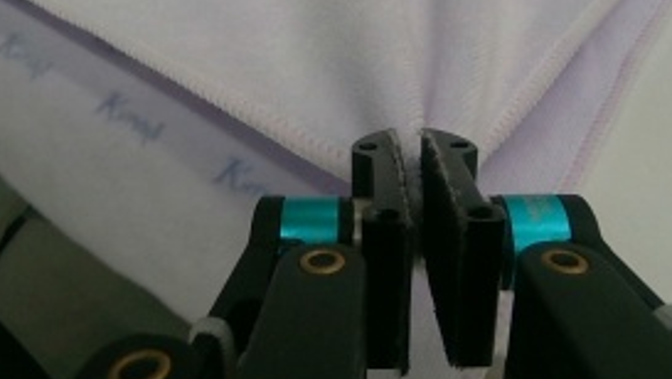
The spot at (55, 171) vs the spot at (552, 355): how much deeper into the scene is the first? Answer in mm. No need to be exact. Looks like 103 millimetres.
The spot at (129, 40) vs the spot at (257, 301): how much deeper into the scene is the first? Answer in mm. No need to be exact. Looks like 95 millimetres.
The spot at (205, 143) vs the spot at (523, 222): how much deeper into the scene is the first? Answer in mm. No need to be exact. Looks like 71 millimetres.
